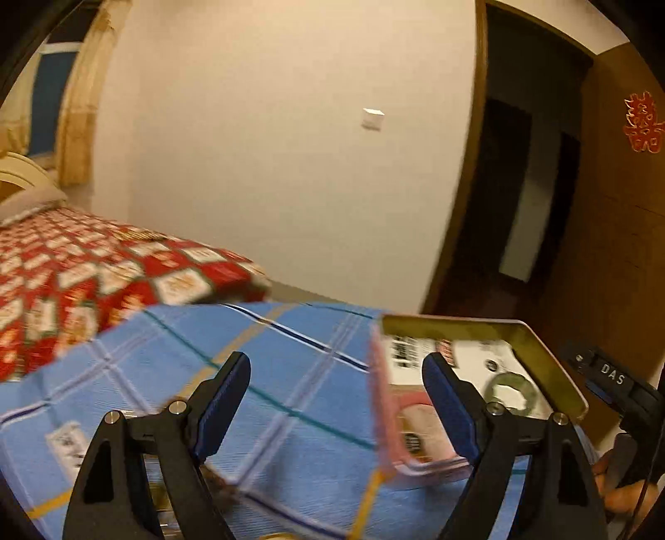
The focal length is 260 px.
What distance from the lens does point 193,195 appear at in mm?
1390

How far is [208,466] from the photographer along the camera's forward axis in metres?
0.123

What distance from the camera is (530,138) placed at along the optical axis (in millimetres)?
1851

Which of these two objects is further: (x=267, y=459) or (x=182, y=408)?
(x=267, y=459)

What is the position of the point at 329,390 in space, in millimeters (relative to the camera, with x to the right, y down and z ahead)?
(-5, 88, 207)

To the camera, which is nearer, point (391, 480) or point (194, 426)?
point (194, 426)

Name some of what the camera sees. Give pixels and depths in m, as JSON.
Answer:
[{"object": "pink tin", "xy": [536, 357], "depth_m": 0.216}]

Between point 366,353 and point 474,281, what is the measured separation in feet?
8.842

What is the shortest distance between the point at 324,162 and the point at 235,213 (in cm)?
59.8

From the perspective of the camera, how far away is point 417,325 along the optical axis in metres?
0.252

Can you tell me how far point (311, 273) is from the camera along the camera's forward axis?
54.88 inches

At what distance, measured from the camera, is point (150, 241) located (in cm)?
46.3

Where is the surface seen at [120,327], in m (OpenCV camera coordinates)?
(-0.226, 0.043, 0.196)

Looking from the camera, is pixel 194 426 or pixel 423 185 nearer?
pixel 194 426

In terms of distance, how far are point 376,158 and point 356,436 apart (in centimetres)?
115.7

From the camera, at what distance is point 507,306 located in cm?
210.2

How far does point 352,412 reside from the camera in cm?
19.0

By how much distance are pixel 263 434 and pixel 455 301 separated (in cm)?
206.3
